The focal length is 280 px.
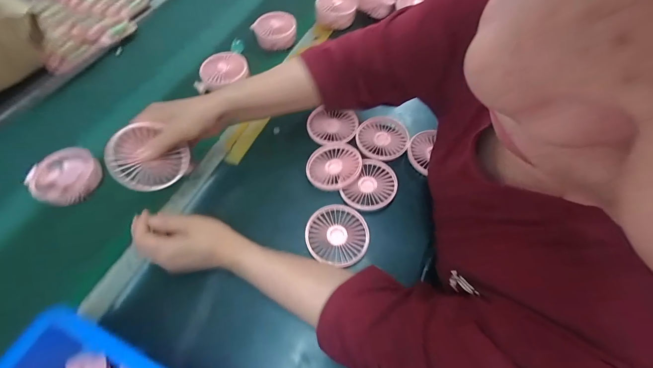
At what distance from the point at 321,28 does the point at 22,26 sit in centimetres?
56.3

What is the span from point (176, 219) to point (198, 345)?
0.158 m

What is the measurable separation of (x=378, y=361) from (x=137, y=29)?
84.7 cm

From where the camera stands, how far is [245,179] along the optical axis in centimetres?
46.7

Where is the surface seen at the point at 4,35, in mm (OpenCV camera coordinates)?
(-583, -269, 515)

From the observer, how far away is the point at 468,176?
0.270 m

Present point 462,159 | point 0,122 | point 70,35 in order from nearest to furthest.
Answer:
point 462,159 → point 0,122 → point 70,35

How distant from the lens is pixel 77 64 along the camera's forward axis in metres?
0.615

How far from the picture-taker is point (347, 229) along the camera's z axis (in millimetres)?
417

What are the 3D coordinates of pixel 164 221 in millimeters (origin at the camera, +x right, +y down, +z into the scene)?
(-206, 47, 363)

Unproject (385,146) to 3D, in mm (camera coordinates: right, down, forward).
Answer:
(101, -63, 486)

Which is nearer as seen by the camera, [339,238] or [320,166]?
[339,238]

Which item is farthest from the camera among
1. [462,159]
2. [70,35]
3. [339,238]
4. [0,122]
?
[70,35]

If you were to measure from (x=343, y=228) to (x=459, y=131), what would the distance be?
0.202 meters

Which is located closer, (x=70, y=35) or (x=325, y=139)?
(x=325, y=139)

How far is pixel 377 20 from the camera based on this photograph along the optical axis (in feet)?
2.099

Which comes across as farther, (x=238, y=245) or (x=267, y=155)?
(x=267, y=155)

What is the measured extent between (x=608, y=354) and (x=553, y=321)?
0.028 meters

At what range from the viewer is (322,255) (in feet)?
1.308

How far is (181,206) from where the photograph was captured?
43.4 centimetres

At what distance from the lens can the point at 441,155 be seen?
34.3 cm

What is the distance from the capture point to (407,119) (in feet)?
1.751

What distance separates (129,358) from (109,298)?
128 mm
